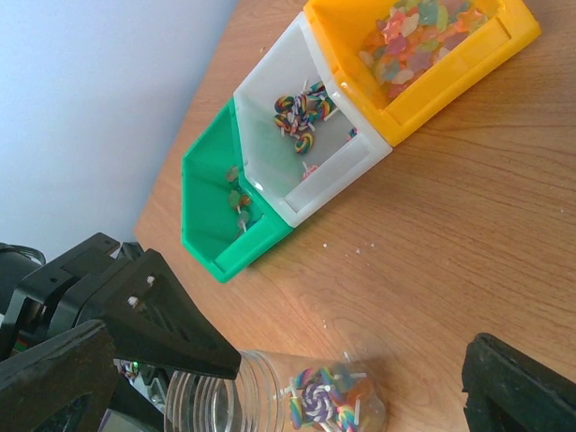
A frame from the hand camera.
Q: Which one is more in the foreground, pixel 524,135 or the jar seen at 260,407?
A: jar seen at 260,407
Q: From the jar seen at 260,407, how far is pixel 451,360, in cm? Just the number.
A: 13.2
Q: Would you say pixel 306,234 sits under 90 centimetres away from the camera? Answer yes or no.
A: Yes.
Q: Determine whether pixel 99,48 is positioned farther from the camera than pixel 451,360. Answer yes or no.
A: Yes.
